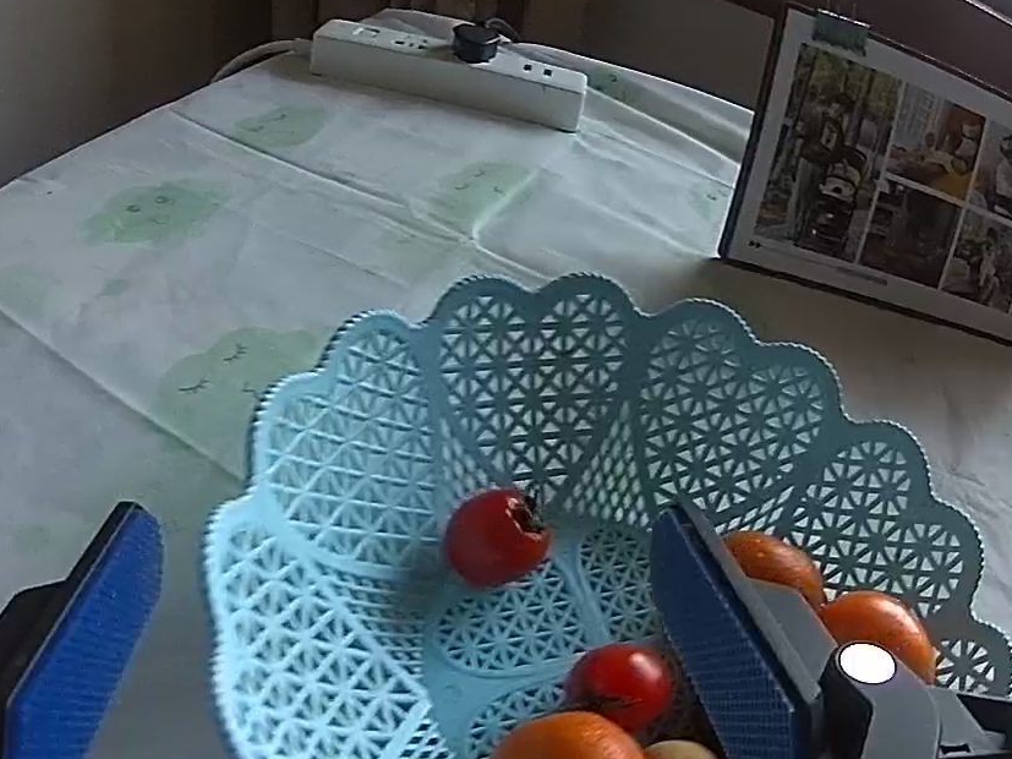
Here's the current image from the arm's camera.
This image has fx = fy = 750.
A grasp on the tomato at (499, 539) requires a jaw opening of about 2.8cm.
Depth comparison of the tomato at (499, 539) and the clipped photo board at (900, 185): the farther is the clipped photo board.
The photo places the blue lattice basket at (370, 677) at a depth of 17.4cm.
